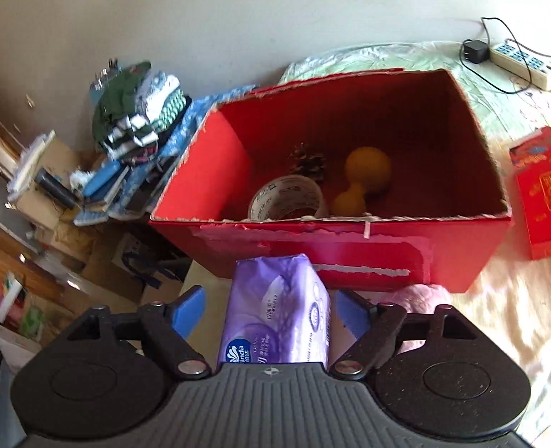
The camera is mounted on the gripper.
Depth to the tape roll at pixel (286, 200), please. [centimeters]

Its depth is about 30.6 centimeters.

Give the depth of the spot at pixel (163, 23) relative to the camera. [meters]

Somewhere near 0.558 meters.

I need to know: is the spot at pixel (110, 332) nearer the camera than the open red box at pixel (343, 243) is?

Yes.

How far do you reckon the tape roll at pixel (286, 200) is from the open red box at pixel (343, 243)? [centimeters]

13.7 centimeters

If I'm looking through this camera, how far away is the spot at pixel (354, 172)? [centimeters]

Somewhere near 28.6 centimeters.

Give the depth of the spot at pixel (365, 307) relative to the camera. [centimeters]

Estimated at 9.3 centimeters.

